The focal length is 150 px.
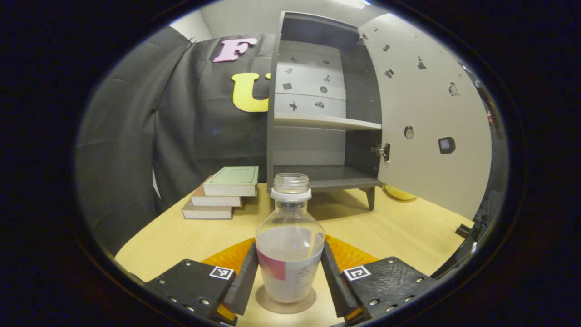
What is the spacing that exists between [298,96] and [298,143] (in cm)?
25.4

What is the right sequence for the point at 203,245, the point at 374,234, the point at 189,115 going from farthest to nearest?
the point at 189,115, the point at 374,234, the point at 203,245

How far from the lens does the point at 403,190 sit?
31.6 centimetres

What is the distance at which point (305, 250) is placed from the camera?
9.5cm

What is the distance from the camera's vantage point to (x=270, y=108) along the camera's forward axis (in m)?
0.329

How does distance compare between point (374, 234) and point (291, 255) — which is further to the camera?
point (374, 234)

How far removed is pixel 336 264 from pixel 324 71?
2.737ft

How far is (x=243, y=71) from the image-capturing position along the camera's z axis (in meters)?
0.685

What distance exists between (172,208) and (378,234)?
72.9 centimetres

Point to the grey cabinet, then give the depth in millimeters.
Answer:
[317, 117], 372 millimeters

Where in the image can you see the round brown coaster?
(265, 302)

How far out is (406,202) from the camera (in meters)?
0.514

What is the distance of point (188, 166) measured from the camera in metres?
0.714

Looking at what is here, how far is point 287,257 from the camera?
0.091 metres

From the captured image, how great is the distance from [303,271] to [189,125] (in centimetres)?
91.5

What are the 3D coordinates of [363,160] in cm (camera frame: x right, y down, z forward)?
(30.3, -2.7, 53.5)

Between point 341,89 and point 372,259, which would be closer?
point 372,259

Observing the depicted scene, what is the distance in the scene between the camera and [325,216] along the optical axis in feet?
1.549

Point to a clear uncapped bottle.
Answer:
[289,255]

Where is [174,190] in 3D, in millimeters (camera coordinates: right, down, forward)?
(-742, 180, 705)

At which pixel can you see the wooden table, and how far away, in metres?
(182,235), 0.279 metres
